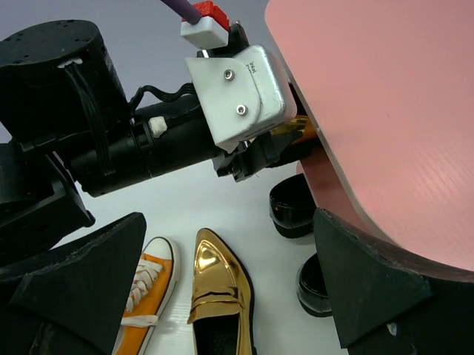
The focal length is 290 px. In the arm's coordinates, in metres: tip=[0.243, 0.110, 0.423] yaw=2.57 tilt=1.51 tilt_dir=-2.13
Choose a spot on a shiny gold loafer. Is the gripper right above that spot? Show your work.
Shiny gold loafer: pixel (221, 316)
Spot straight below the gripper: (305, 337)
Gap right in the image ~ -0.116 m
Gap up in the image ~ 0.024 m
Image right, in the arm's axes = (cos(yaw), sin(yaw)) = (cos(2.57), sin(2.57)) = (-0.841, 0.541)
Image up, in the arm's axes = (-sin(yaw), cos(yaw)) = (-0.541, -0.841)
Move = gap right * image right + gap up * image up = -0.116 * (-0.841, 0.541) + 0.024 * (-0.541, -0.841) = (0.085, -0.083) m
Goal = tip + move = (0.243, 0.110) + (0.085, -0.083) = (0.328, 0.027) m
Distance to move = sqrt(0.085**2 + (-0.083)**2) = 0.119 m
Lined up (within 0.02 m)? 0.119 >= 0.02, so no
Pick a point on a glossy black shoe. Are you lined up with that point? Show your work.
Glossy black shoe: pixel (292, 203)
Spot straight below the gripper: (305, 337)
Gap right in the image ~ 0.016 m, after correcting for the viewing angle (in raw pixels, the point is left of the landing spot)
Gap up in the image ~ 0.171 m
Image right, in the arm's axes = (cos(yaw), sin(yaw)) = (cos(2.57), sin(2.57)) = (-0.841, 0.541)
Image up, in the arm's axes = (-sin(yaw), cos(yaw)) = (-0.541, -0.841)
Move = gap right * image right + gap up * image up = 0.016 * (-0.841, 0.541) + 0.171 * (-0.541, -0.841) = (-0.106, -0.135) m
Goal = tip + move = (0.243, 0.110) + (-0.106, -0.135) = (0.137, -0.025) m
Distance to move = sqrt((-0.106)**2 + (-0.135)**2) = 0.172 m
Lined up (within 0.02 m)? 0.172 >= 0.02, so no
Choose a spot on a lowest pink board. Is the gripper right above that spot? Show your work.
Lowest pink board: pixel (382, 68)
Spot straight below the gripper: (305, 337)
Gap right in the image ~ 0.117 m
Gap up in the image ~ 0.135 m
Image right, in the arm's axes = (cos(yaw), sin(yaw)) = (cos(2.57), sin(2.57)) = (-0.841, 0.541)
Image up, in the arm's axes = (-sin(yaw), cos(yaw)) = (-0.541, -0.841)
Move = gap right * image right + gap up * image up = 0.117 * (-0.841, 0.541) + 0.135 * (-0.541, -0.841) = (-0.171, -0.050) m
Goal = tip + move = (0.243, 0.110) + (-0.171, -0.050) = (0.072, 0.060) m
Distance to move = sqrt((-0.171)**2 + (-0.050)**2) = 0.178 m
Lined up (within 0.02 m)? 0.178 >= 0.02, so no
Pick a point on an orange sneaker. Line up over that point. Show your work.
Orange sneaker: pixel (155, 279)
Spot straight below the gripper: (305, 337)
Gap right in the image ~ -0.250 m
Gap up in the image ~ 0.100 m
Image right, in the arm's axes = (cos(yaw), sin(yaw)) = (cos(2.57), sin(2.57)) = (-0.841, 0.541)
Image up, in the arm's axes = (-sin(yaw), cos(yaw)) = (-0.541, -0.841)
Move = gap right * image right + gap up * image up = -0.250 * (-0.841, 0.541) + 0.100 * (-0.541, -0.841) = (0.156, -0.219) m
Goal = tip + move = (0.243, 0.110) + (0.156, -0.219) = (0.399, -0.109) m
Distance to move = sqrt(0.156**2 + (-0.219)**2) = 0.269 m
Already lined up (within 0.02 m)? 0.269 >= 0.02, so no
